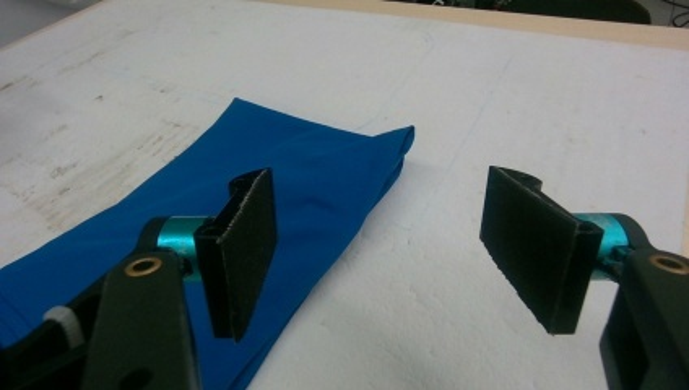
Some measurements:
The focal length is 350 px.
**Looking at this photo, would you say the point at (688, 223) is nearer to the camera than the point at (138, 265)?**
no

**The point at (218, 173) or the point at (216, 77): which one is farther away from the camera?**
point at (216, 77)

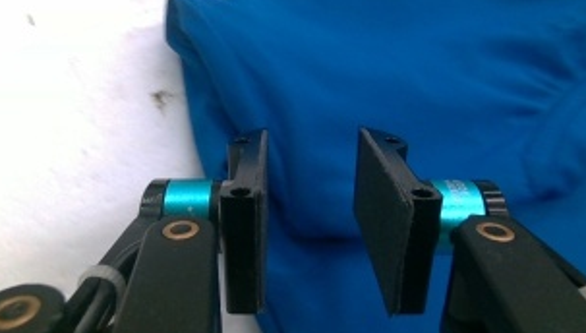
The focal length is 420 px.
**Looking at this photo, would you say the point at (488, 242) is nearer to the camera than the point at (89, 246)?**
yes

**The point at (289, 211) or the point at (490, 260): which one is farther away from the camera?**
point at (289, 211)

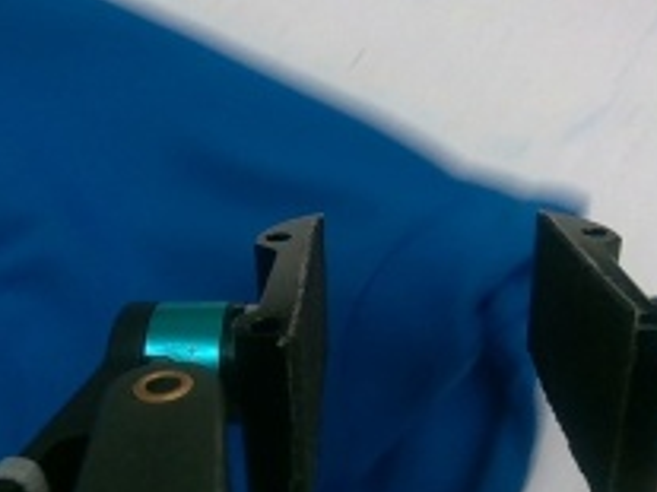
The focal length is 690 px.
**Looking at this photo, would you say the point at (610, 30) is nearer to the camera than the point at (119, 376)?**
no

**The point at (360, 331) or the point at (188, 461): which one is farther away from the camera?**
point at (360, 331)

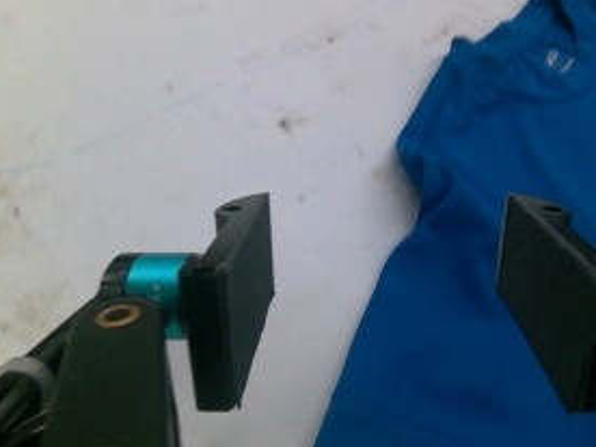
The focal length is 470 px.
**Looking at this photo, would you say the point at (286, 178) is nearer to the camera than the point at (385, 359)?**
no

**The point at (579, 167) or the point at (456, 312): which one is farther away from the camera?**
point at (579, 167)

